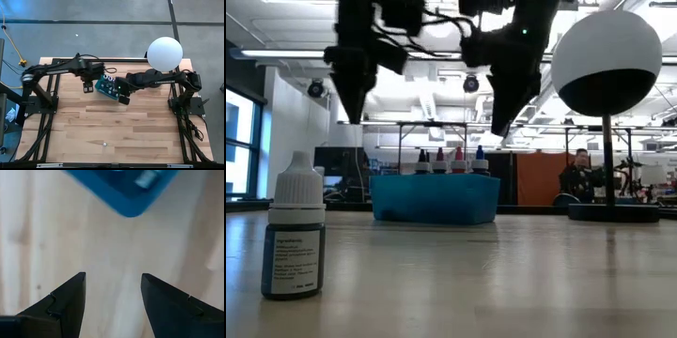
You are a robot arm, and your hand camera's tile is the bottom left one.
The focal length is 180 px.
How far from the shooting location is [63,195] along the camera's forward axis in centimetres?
24.3

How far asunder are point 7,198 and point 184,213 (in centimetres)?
25.4

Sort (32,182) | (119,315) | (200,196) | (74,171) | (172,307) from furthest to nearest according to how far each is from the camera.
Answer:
(119,315) > (32,182) > (200,196) > (74,171) > (172,307)

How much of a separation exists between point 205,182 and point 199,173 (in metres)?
0.01

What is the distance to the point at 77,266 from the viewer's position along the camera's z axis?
280mm

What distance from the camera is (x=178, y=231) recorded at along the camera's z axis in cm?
24.0

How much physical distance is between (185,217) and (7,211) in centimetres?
25.9

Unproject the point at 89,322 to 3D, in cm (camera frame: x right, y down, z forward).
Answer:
(-4.0, 12.4, 31.7)

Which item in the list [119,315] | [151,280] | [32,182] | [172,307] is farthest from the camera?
[119,315]

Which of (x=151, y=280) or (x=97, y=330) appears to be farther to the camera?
(x=97, y=330)

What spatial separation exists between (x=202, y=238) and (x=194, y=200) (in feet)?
0.17

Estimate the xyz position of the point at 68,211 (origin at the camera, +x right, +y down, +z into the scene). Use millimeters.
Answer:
(-63, -61, 250)

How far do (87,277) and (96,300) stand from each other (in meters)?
0.05

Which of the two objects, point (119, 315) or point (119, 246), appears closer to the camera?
point (119, 246)

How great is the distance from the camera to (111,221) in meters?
0.25

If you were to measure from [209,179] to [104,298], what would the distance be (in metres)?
0.22

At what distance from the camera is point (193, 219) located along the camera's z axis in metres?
0.23

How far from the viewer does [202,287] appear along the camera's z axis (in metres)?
0.26

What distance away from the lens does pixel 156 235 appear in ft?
0.81

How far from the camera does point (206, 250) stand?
0.24 metres

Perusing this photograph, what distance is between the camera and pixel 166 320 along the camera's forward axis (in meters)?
0.08

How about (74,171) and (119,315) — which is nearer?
(74,171)

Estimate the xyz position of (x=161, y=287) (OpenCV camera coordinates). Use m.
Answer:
(0.024, 0.016, 0.087)
